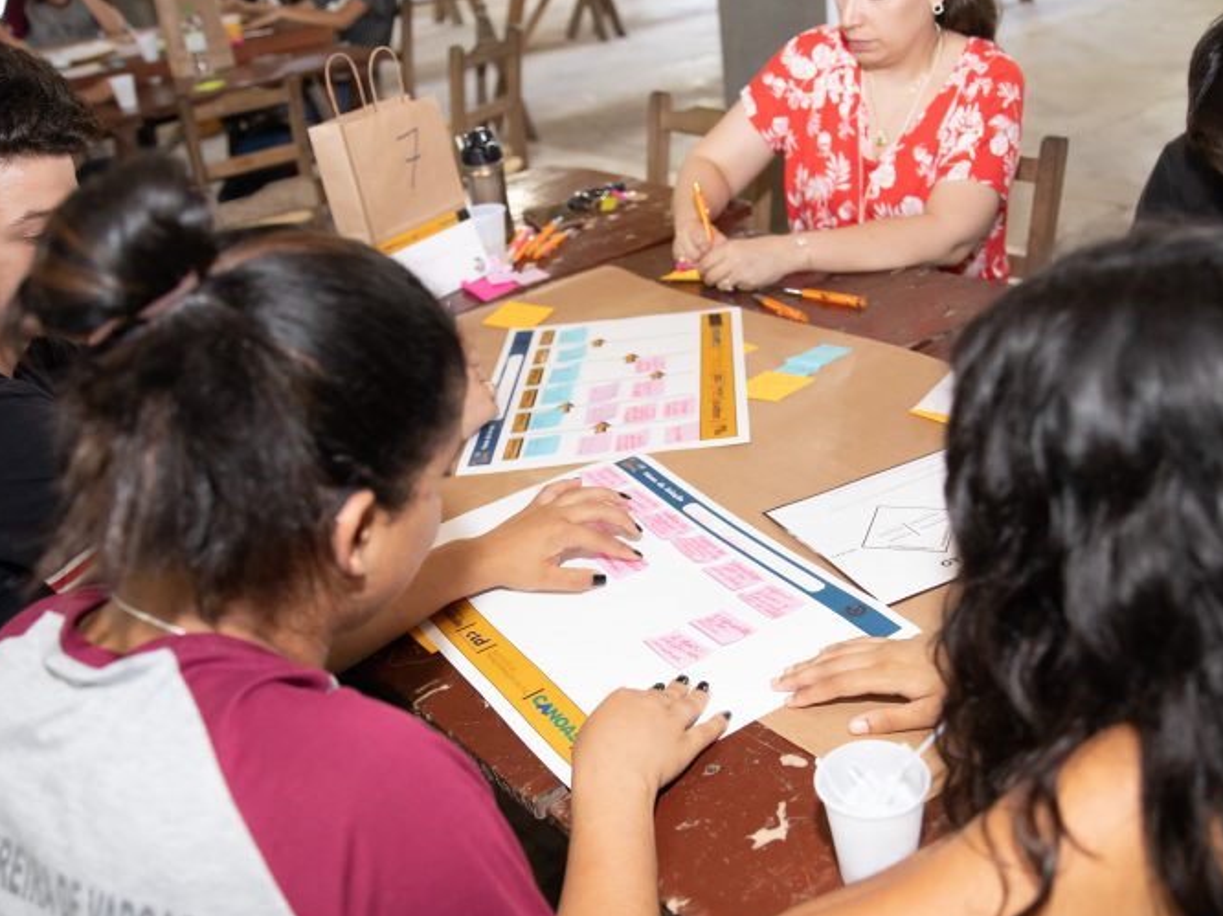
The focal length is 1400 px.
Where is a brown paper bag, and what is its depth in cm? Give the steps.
Position in the image: (386, 162)
Endpoints: (340, 52), (414, 232)
Apparent span = √((414 − 340)² + (232 − 52)²) = 195 px
Physical span ≈ 28.8 cm
Depth = focal length × physical span / apparent span = 1400 × 28.8 / 195 = 206.8 cm
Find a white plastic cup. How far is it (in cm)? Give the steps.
Position in the image: (873, 804)
Endpoints: (871, 874), (875, 740)
Apparent span = √((875 − 871)² + (874 − 740)²) = 134 px
Physical span ≈ 9.9 cm
Depth = focal length × physical span / apparent span = 1400 × 9.9 / 134 = 103.4 cm
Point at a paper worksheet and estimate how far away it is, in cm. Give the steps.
Position in the image: (649, 617)
Endpoints: (434, 643), (908, 621)
Apparent span = √((908 − 434)² + (643 − 621)²) = 475 px
Physical span ≈ 45.0 cm
Depth = focal length × physical span / apparent span = 1400 × 45.0 / 475 = 132.6 cm
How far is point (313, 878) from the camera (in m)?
0.839
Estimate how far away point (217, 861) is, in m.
0.842
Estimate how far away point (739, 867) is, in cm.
109.3
